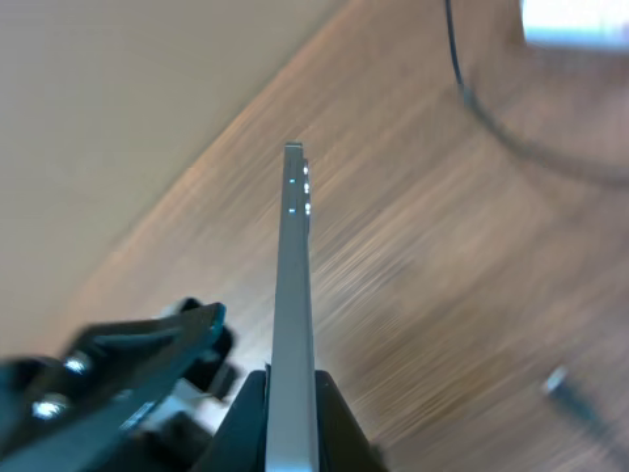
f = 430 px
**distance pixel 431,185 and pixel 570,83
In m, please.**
I get 0.123 m.

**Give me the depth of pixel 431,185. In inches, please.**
Roughly 14.2 in.

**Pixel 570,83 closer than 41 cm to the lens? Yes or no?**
yes

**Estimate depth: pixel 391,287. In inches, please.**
14.0 in or so.

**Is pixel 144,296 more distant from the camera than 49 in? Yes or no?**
no

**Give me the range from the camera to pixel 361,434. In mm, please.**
I'd say 66 mm.

